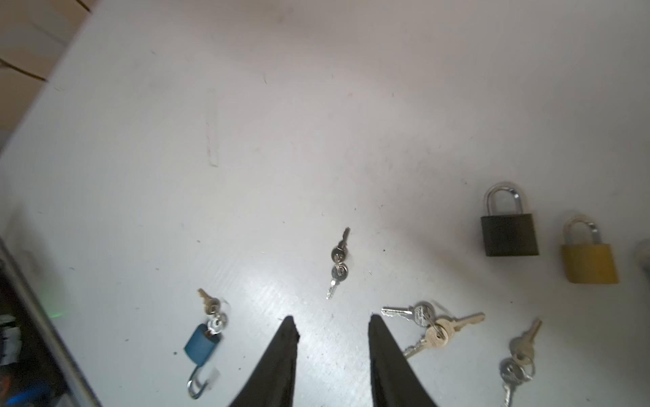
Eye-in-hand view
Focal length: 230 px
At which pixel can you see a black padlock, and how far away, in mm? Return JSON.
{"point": [508, 233], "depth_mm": 167}
